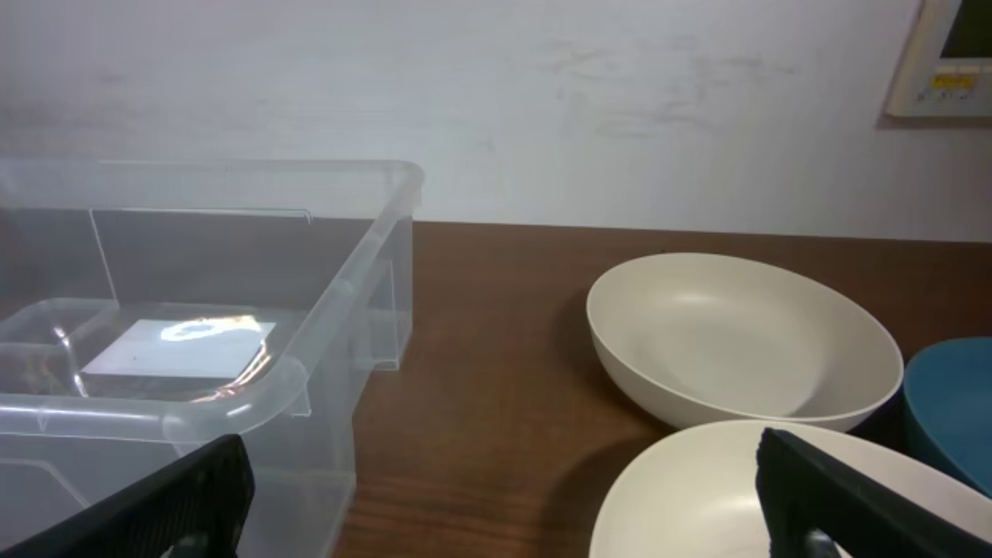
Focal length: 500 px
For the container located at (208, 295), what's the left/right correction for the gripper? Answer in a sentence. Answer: To line the gripper up with the container located at (208, 295), it needs to move 25.8 cm to the left.
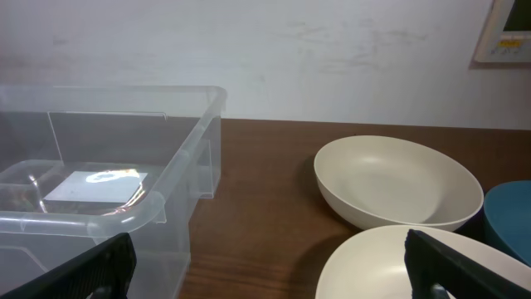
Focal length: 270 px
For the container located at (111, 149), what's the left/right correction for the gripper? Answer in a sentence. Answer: To line the gripper up with the container located at (111, 149), it needs to move 25.3 cm to the left.
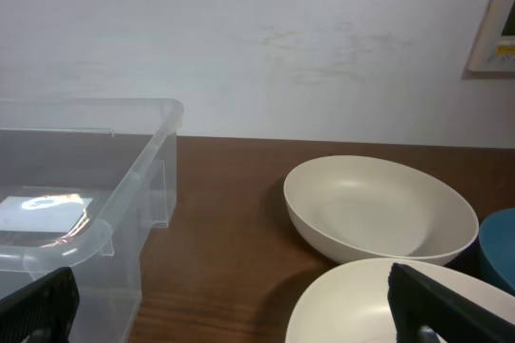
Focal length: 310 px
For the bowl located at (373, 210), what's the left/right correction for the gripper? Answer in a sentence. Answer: To line the gripper up with the bowl located at (373, 210), it needs to move 19.4 cm to the right.
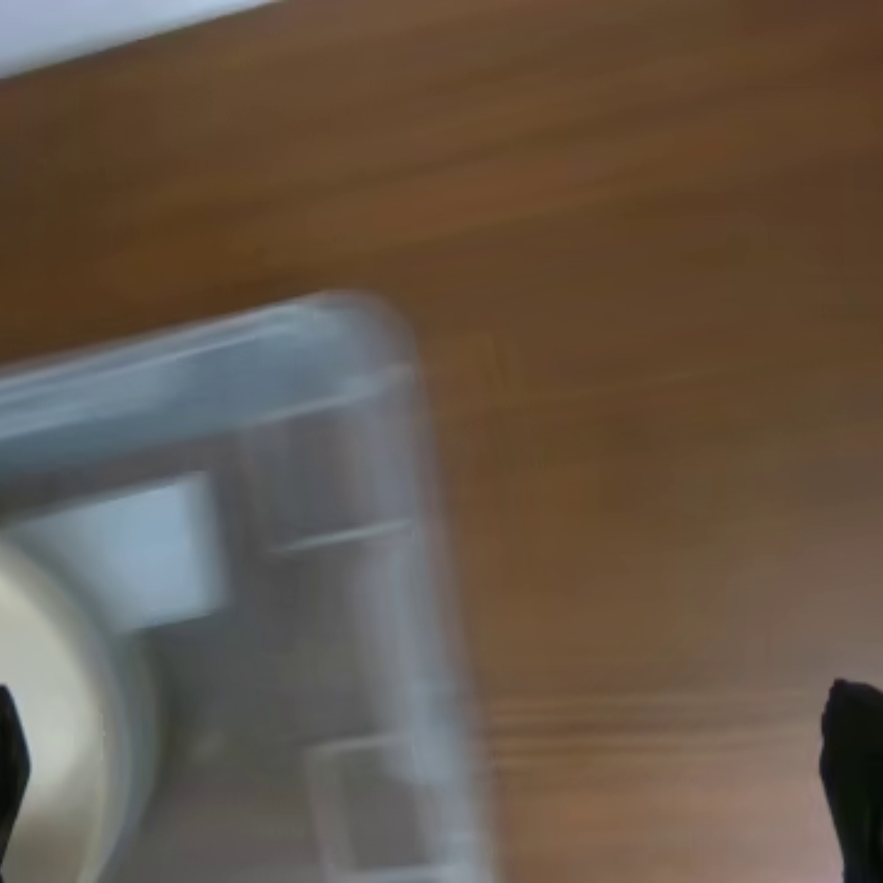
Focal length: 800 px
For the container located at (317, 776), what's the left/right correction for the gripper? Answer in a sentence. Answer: To line the gripper up with the container located at (317, 776), it needs to move 4.6 cm to the left.
